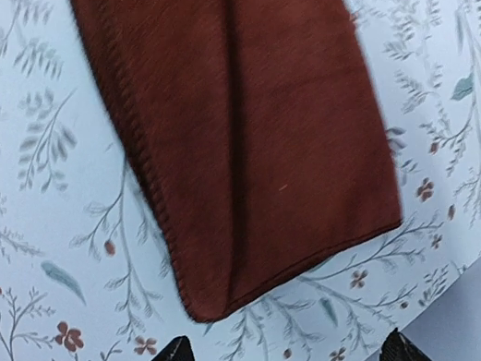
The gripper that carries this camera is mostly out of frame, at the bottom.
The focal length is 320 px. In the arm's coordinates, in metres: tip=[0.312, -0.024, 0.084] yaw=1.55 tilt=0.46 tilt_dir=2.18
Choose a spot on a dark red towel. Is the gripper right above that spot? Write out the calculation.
Dark red towel: at (232, 77)
Where the gripper would land: (237, 273)
Offset right in the picture ≈ 0.003 m
Offset up in the picture ≈ 0.097 m
Picture right, in the arm's axes = (cos(yaw), sin(yaw)) = (cos(1.55), sin(1.55)) = (0.021, 1.000)
Picture up, in the arm's axes = (-sin(yaw), cos(yaw)) = (-1.000, 0.021)
Move = offset right × picture right + offset up × picture up = 0.003 × (0.021, 1.000) + 0.097 × (-1.000, 0.021) = (-0.097, 0.005) m
New position = tip + move = (0.312, -0.024) + (-0.097, 0.005) = (0.215, -0.019) m
Length of the move = √((-0.097)² + 0.005²) = 0.097 m
Lined up (within 0.02 m)? 0.097 ≥ 0.02, so no
